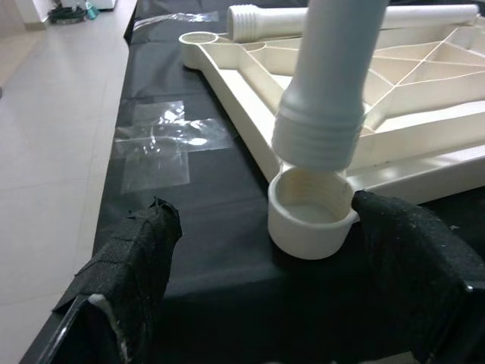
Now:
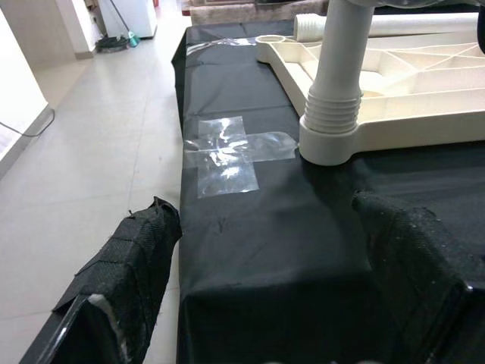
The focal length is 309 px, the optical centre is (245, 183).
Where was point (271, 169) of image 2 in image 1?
[206, 160]
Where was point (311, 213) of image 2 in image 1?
[242, 209]
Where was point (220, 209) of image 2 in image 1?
[143, 206]
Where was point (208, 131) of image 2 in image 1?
[144, 117]
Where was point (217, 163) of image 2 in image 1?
[148, 153]
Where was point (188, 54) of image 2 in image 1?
[135, 29]
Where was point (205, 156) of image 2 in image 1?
[136, 146]
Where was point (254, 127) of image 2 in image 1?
[194, 113]
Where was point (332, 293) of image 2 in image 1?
[253, 299]
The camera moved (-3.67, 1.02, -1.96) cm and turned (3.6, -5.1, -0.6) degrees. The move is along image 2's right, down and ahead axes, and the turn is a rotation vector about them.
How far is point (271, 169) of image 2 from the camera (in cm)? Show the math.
Match in image 1: (206, 160)
Lens distortion: small
Corrected for the turn = (206, 160) rotated by (-3.6, 5.1, 0.6) degrees = (234, 179)
Disparity in x = 234 − 271 = -37 px
Pixels from centre = 234 − 245 = -11 px
Depth = (focal length × move right − pixels from centre × move ahead) ÷ disparity = (309 × (-3.67) − (-11) × (-1.96)) ÷ (-37) = (-1134.03 − 21.56) ÷ (-37) = -1155.59 ÷ (-37) = 31.2 cm
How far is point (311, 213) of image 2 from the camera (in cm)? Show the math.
Match in image 1: (242, 209)
Lens distortion: small
Corrected for the turn = (242, 209) rotated by (-3.6, 5.1, 0.6) degrees = (269, 229)
Disparity in x = 269 − 311 = -42 px
Pixels from centre = 269 − 245 = 24 px
Depth = (focal length × move right − pixels from centre × move ahead) ÷ disparity = (309 × (-3.67) − 24 × (-1.96)) ÷ (-42) = (-1134.03 − (-47.04)) ÷ (-42) = -1086.99 ÷ (-42) = 25.9 cm
